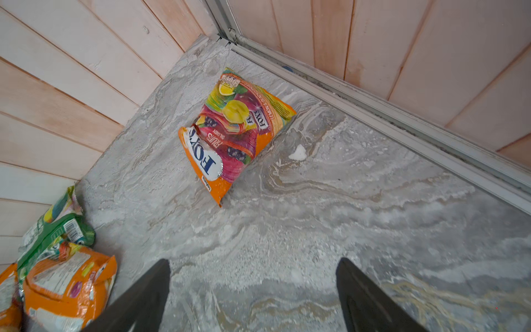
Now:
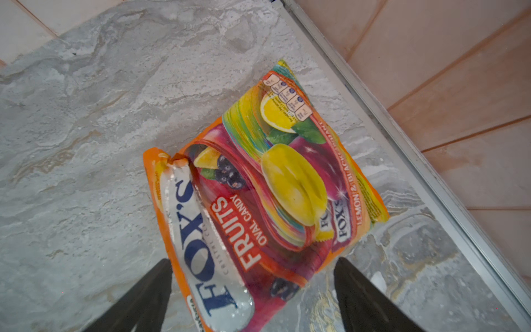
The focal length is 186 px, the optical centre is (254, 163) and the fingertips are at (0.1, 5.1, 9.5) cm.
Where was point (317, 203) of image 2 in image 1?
[243, 114]
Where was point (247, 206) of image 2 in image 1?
[218, 131]
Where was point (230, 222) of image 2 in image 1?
[212, 139]
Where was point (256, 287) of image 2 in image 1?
[222, 153]
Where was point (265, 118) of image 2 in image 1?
[221, 93]
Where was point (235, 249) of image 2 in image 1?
[212, 144]
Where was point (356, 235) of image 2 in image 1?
[272, 124]
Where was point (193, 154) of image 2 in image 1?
[195, 121]
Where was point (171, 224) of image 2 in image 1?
[190, 149]
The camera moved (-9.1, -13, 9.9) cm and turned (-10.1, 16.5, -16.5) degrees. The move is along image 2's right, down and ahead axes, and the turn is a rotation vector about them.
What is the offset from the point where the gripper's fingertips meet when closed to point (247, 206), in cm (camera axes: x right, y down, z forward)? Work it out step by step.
Same point in image 1: (218, 131)
Lens distortion: small
With the camera's turn undone = (218, 131) rotated by (10.1, -16.5, 16.5) degrees = (172, 72)
Shift in y = 72 - 206 = -134 px
Pixels from centre = 72 - 163 = -91 px
Depth = (focal length * move down - pixels from centre * move ahead) / shift = (186 * (-13) - (-91) * 9.9) / (-134) = (-2418 - (-900.9)) / (-134) = -1517.1 / (-134) = 11.3 cm
Right of the camera: about -0.5 cm
Down from the camera: about 2.4 cm
Offset = (right, down, depth) - fingertips = (-0.5, 2.4, 11.3) - (0.1, 5.1, 9.5) = (-0.6, -2.7, 1.8) cm
Would closing now pinch that exact spot? no
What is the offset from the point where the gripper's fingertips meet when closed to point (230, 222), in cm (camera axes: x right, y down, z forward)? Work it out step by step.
Same point in image 1: (212, 139)
Lens distortion: small
With the camera's turn undone = (212, 139) rotated by (10.1, -16.5, 16.5) degrees = (163, 78)
Shift in y = 78 - 222 = -144 px
Pixels from centre = 78 - 163 = -85 px
Depth = (focal length * move down - pixels from centre * move ahead) / shift = (186 * (-13) - (-85) * 9.9) / (-144) = (-2418 - (-841.5)) / (-144) = -1576.5 / (-144) = 10.9 cm
Right of the camera: about -1.4 cm
Down from the camera: about 3.2 cm
Offset = (right, down, depth) - fingertips = (-1.4, 3.2, 10.9) - (0.1, 5.1, 9.5) = (-1.5, -1.9, 1.4) cm
Would closing now pinch that exact spot? no
